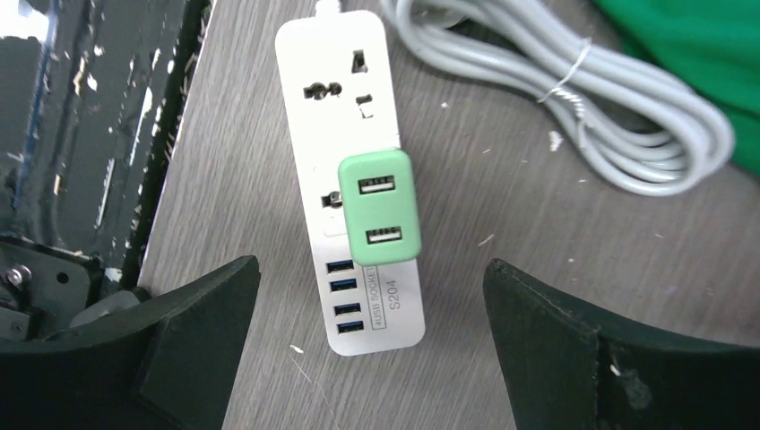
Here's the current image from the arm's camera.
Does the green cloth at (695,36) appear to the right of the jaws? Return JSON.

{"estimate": true}

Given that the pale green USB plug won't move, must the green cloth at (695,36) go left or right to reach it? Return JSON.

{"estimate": "left"}

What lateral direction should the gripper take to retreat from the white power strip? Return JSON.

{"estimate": "right"}

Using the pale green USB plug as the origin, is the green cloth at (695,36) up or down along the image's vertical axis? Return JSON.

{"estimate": "up"}

